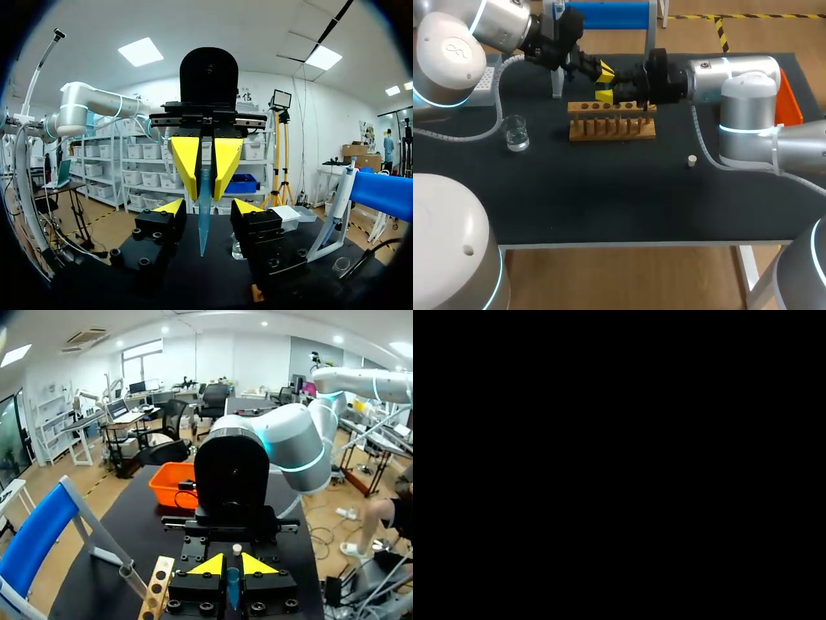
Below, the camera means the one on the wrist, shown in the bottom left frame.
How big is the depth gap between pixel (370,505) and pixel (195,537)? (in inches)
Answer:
roughly 28.4 inches
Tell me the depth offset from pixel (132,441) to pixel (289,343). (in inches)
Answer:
roughly 49.5 inches
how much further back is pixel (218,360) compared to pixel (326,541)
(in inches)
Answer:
roughly 130.2 inches
